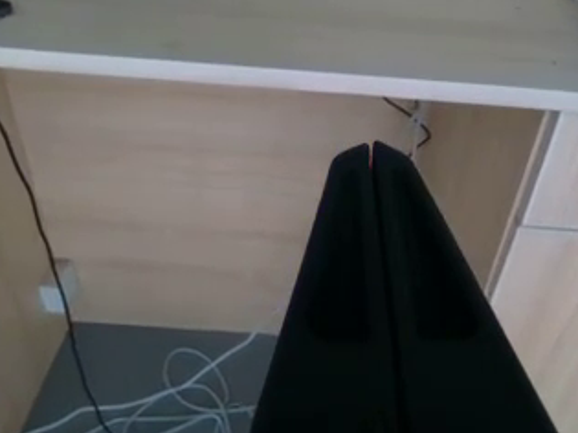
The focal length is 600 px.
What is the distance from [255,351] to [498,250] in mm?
880

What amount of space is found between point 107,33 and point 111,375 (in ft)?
3.248

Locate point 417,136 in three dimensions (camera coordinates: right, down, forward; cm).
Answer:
(22.7, -13.5, 102.5)

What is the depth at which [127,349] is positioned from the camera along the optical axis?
139.5 cm

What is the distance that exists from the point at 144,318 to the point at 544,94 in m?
1.142

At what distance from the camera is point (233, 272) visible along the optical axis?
52.21 inches

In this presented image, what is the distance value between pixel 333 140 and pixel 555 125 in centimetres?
60.8

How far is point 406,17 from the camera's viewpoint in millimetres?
583

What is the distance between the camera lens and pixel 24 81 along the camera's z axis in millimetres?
1045

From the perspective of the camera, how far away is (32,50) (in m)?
0.495

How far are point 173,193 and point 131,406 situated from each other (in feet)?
1.515

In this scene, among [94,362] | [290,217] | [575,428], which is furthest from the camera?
[94,362]

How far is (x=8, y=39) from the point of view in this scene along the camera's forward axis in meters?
0.507

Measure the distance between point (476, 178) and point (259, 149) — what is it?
0.498 meters

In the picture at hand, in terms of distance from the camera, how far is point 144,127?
109.4cm

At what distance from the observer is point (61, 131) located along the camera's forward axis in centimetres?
110.8

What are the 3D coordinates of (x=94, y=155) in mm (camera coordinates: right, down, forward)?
(-349, -112, 1139)

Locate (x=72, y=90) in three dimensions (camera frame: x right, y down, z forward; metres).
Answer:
(-0.361, -0.213, 1.054)

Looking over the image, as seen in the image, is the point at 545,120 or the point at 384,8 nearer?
the point at 545,120

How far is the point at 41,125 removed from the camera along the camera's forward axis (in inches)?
43.37

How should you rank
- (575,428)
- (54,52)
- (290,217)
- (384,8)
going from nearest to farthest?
(54,52), (384,8), (575,428), (290,217)

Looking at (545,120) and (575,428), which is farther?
(575,428)

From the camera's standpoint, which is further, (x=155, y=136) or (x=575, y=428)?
(x=155, y=136)
